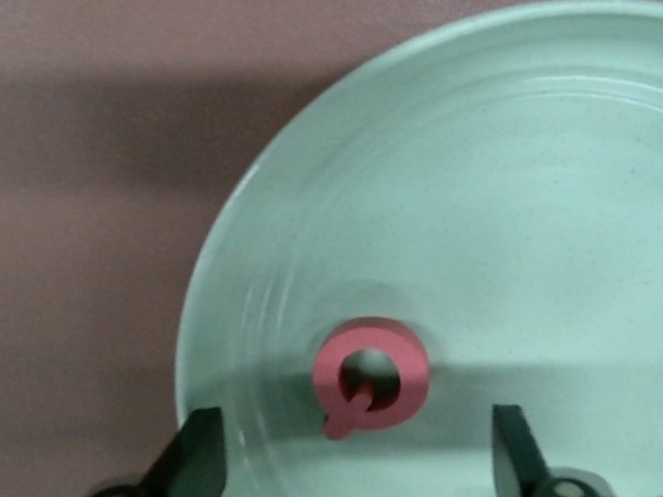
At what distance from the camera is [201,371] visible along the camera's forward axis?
0.157m

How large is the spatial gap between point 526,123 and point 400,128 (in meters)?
0.033

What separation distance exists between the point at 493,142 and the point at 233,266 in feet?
0.241

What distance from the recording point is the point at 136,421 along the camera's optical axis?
0.619 feet

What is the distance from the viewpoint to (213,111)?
158 mm

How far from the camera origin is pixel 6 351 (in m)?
0.186

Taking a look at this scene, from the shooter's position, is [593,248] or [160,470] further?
[593,248]

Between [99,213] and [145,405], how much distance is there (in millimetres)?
60

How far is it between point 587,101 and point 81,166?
13.5cm

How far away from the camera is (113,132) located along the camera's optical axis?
0.534 ft

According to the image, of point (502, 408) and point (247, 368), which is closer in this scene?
point (502, 408)

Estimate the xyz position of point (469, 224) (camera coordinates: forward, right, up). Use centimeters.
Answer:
(15.5, 3.7, 0.7)

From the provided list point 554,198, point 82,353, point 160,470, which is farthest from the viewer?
point 82,353

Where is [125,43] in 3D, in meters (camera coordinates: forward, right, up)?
(0.155, -0.053, 0.053)

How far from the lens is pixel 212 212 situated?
166 mm

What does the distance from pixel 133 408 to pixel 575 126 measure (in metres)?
0.151

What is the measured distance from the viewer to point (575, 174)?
0.484ft

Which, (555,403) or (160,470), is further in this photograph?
(555,403)

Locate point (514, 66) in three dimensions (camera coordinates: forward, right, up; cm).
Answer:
(13.5, 4.4, 4.4)

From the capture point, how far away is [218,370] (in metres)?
0.161

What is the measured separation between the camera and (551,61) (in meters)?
0.133

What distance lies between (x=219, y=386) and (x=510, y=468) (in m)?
0.078

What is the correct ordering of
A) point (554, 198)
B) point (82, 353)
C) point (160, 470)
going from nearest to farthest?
point (160, 470) → point (554, 198) → point (82, 353)
